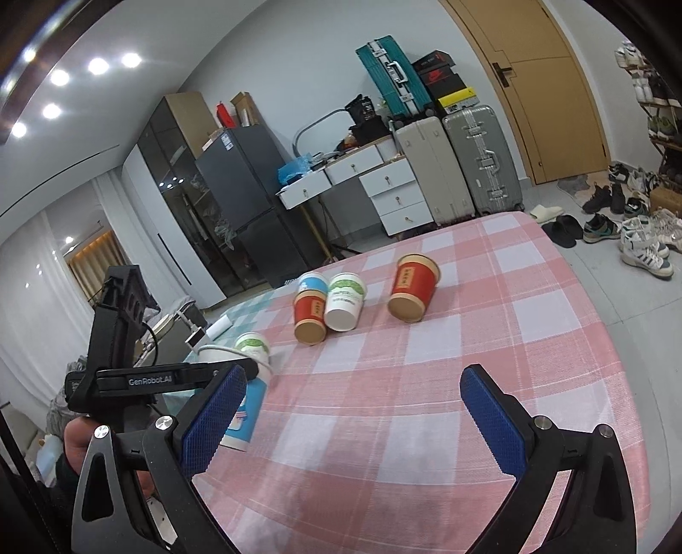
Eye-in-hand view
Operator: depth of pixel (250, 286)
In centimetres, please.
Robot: 269.1 centimetres
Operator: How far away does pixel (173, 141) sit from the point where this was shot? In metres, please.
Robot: 1.852 metres
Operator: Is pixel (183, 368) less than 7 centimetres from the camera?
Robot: No
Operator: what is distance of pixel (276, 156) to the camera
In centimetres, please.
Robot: 207.4 centimetres
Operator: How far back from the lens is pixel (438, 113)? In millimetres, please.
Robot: 1334 millimetres
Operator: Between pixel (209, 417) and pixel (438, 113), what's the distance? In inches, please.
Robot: 73.3 inches
